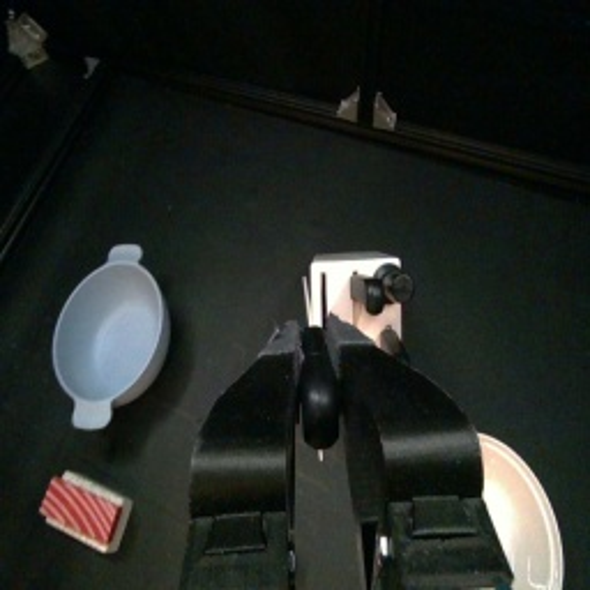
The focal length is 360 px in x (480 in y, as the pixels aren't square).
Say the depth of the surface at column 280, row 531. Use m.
0.070

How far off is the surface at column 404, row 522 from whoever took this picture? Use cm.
7.1

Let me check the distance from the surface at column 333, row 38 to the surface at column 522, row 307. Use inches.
12.3

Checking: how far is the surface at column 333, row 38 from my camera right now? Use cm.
42.6

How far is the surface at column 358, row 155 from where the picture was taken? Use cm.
47.7

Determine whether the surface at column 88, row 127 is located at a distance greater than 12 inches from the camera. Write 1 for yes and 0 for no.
1

